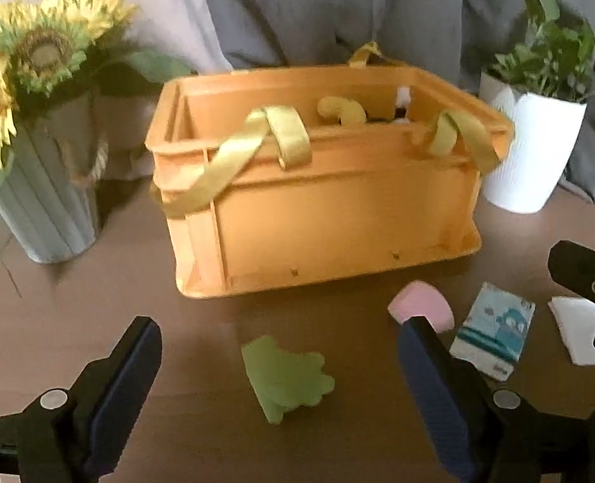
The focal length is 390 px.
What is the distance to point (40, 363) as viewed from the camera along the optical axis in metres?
0.256

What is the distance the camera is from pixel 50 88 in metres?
0.204

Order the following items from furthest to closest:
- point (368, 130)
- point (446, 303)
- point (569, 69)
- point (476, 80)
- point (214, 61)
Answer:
point (476, 80) > point (214, 61) > point (569, 69) > point (446, 303) > point (368, 130)

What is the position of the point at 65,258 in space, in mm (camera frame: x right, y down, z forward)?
(-242, 21, 356)

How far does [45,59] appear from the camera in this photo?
0.209m

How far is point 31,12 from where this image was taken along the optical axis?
0.209 meters

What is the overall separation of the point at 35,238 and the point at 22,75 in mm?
188

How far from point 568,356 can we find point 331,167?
0.255 meters

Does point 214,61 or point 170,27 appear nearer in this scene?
point 170,27

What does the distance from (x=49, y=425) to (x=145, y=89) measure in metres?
0.412

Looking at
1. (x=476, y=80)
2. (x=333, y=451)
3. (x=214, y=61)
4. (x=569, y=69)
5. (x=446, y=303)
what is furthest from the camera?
(x=476, y=80)

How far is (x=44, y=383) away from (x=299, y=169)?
10.08 inches

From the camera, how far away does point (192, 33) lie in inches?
15.46

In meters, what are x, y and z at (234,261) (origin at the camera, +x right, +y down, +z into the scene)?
(-0.051, 0.016, 0.313)

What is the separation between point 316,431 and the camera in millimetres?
230

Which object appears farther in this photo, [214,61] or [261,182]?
[214,61]

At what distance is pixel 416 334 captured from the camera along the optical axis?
102mm

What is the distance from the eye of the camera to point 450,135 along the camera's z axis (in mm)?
257

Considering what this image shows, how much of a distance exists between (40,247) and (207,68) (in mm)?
281

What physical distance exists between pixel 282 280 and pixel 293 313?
0.029 metres

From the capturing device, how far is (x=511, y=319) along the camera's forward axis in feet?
0.867

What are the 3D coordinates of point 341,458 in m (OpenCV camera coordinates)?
(0.029, 0.136, 0.216)
